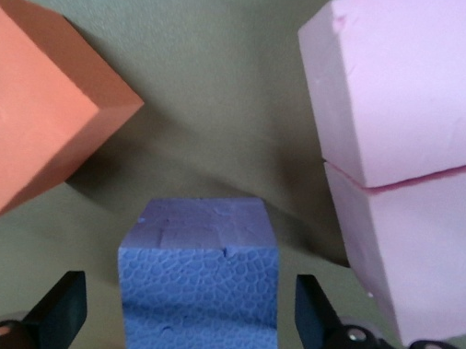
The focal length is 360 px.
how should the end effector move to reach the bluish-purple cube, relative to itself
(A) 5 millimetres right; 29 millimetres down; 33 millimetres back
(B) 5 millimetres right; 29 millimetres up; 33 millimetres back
B
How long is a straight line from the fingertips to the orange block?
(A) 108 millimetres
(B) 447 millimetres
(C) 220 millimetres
A
